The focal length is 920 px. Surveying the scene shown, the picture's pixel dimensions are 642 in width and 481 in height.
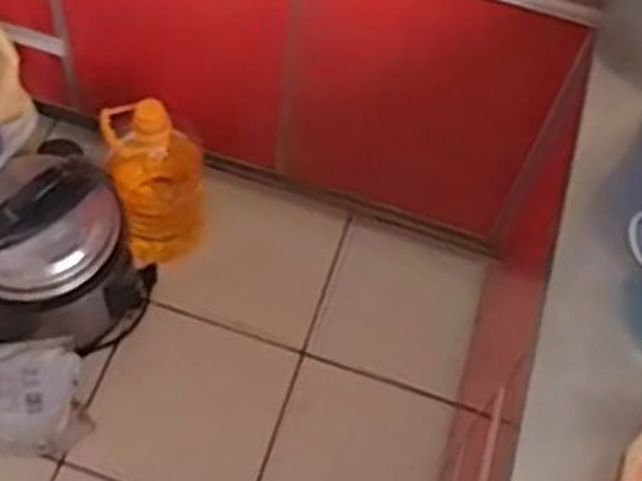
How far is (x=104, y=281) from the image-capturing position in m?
1.34

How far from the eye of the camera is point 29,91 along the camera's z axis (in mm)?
1501

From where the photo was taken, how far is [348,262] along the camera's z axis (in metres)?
1.56

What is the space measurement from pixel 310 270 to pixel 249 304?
0.12m

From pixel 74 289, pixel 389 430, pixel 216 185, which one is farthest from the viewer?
pixel 216 185

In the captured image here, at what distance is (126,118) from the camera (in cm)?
137.5

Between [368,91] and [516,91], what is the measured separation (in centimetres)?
24.0

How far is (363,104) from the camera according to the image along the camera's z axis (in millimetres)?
1538

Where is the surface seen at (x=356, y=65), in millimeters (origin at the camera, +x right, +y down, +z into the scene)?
(58, -286, 1493)

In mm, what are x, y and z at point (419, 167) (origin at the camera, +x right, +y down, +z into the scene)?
(170, -127, 1604)

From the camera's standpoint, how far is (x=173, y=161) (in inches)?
56.78

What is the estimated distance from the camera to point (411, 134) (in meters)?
1.58

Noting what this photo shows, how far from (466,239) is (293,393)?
0.40 m

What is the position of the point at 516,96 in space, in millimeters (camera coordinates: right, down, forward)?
(320, -237, 1515)

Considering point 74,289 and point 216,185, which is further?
point 216,185

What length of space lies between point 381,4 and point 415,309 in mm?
491

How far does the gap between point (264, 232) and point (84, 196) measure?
1.171 feet

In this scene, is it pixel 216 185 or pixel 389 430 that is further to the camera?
pixel 216 185

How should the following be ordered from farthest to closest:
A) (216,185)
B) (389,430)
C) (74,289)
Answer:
(216,185)
(389,430)
(74,289)

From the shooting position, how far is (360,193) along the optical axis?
1.63 metres

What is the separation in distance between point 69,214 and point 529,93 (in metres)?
0.75

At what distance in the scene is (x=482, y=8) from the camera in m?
1.43
